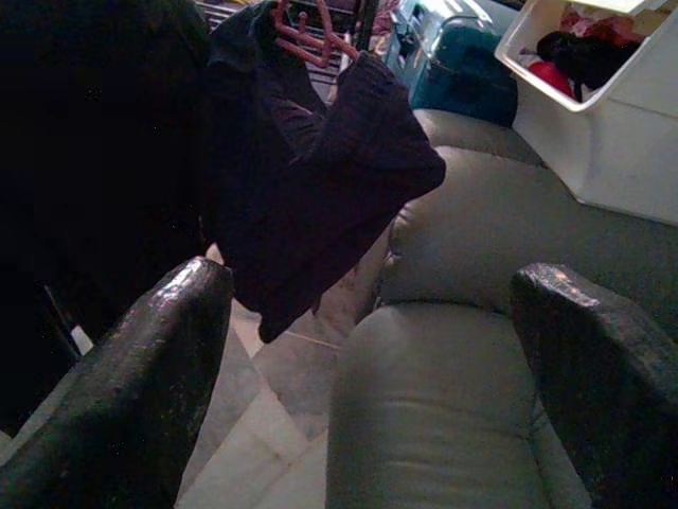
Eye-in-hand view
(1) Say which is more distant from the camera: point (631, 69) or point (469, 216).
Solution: point (469, 216)
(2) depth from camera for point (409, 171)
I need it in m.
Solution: about 0.341 m
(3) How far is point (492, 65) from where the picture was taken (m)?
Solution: about 0.815 m
